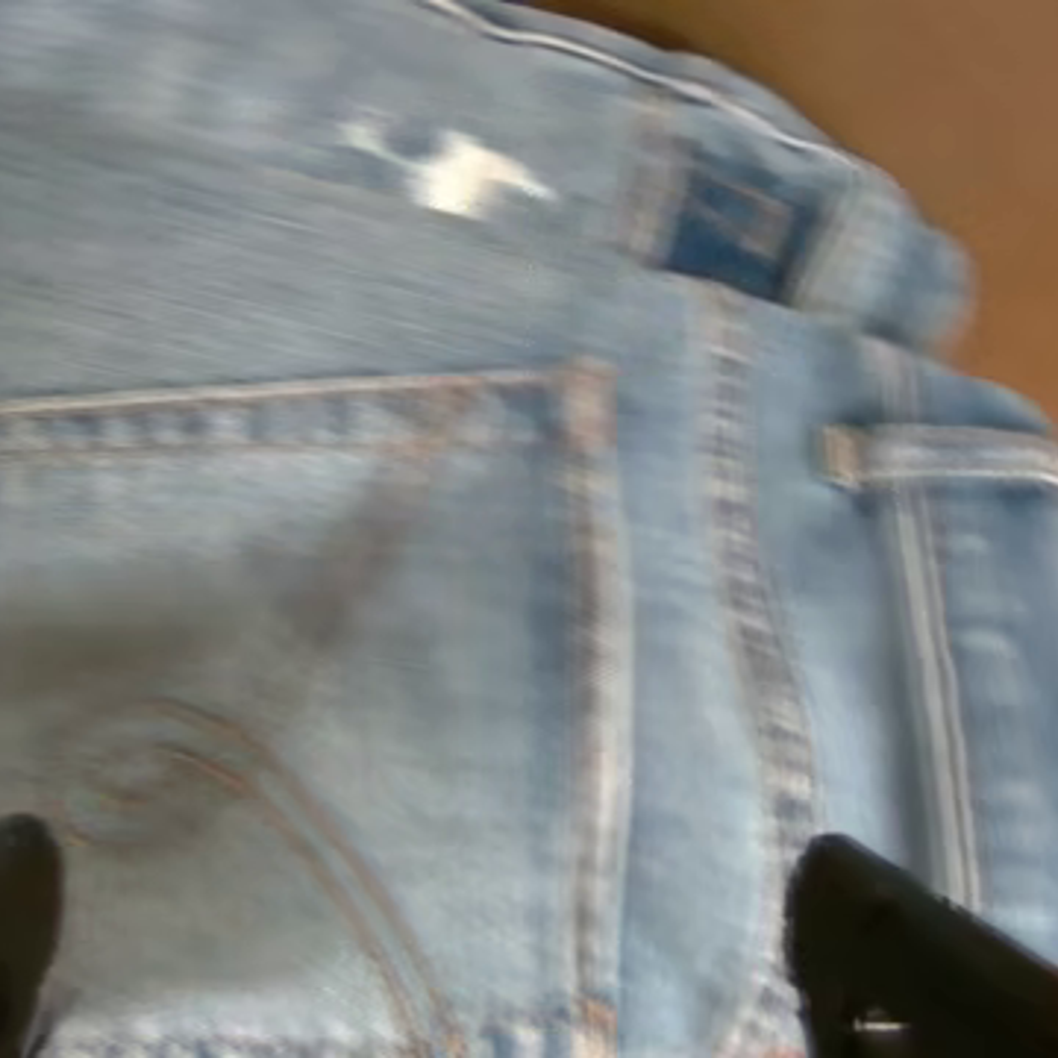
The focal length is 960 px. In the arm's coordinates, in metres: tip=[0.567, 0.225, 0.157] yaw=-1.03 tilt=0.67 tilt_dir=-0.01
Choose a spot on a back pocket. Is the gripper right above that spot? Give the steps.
Back pocket: at (257, 656)
Where the gripper would land: (259, 764)
Offset right in the image ≈ -0.001 m
Offset up in the image ≈ 0.018 m
Image right, in the arm's axes = (cos(yaw), sin(yaw)) = (cos(-1.03), sin(-1.03)) = (0.515, -0.857)
Image up, in the arm's axes = (-sin(yaw), cos(yaw)) = (0.857, 0.515)
Move = offset right * image right + offset up * image up = -0.001 * (0.515, -0.857) + 0.018 * (0.857, 0.515) = (0.015, 0.010) m
Goal = tip + move = (0.567, 0.225) + (0.015, 0.010) = (0.582, 0.235) m
Length of the move = sqrt(0.015^2 + 0.010^2) = 0.018 m
Lined up (within 0.02 m)? 0.018 < 0.02, so yes
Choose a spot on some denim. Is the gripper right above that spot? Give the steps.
Denim: at (483, 571)
Where the gripper would land: (259, 764)
Offset right in the image ≈ 0.039 m
Offset up in the image ≈ 0.034 m
Image right, in the arm's axes = (cos(yaw), sin(yaw)) = (cos(-1.03), sin(-1.03)) = (0.515, -0.857)
Image up, in the arm's axes = (-sin(yaw), cos(yaw)) = (0.857, 0.515)
Move = offset right * image right + offset up * image up = 0.039 * (0.515, -0.857) + 0.034 * (0.857, 0.515) = (0.049, -0.016) m
Goal = tip + move = (0.567, 0.225) + (0.049, -0.016) = (0.616, 0.209) m
Length of the move = sqrt(0.049^2 + (-0.016)^2) = 0.052 m
Lined up (within 0.02 m)? 0.052 >= 0.02, so no
